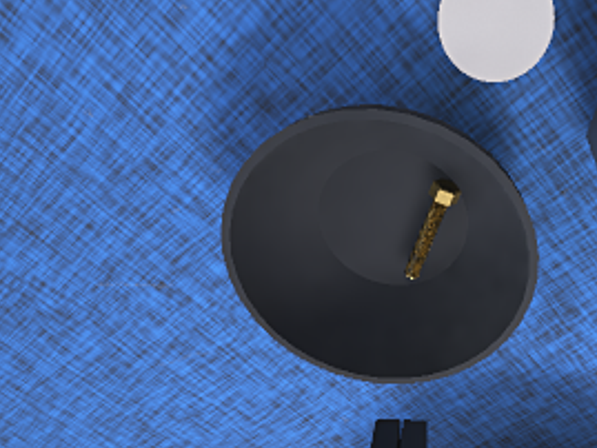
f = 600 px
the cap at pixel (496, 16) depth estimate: 6.8 inches.
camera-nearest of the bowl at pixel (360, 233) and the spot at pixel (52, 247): The bowl at pixel (360, 233).
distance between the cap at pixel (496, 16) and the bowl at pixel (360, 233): 3.8 inches.
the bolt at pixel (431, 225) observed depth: 8.5 inches.
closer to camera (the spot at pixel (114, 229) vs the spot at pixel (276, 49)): The spot at pixel (276, 49).
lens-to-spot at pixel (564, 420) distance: 10.2 inches.
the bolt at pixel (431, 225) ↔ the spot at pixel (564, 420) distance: 5.0 inches.
